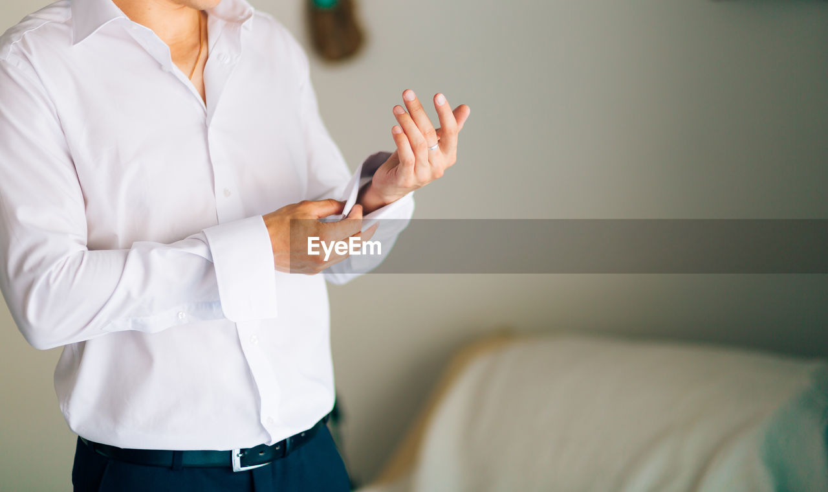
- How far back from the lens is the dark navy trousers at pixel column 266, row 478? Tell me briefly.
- 1.22 m, roughly.
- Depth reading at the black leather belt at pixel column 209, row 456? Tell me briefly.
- Approximately 1.20 m.
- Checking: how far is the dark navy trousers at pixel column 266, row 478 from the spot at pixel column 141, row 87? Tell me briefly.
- Roughly 0.55 m.
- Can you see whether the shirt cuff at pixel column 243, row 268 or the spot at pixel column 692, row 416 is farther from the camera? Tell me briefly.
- Probably the spot at pixel column 692, row 416.
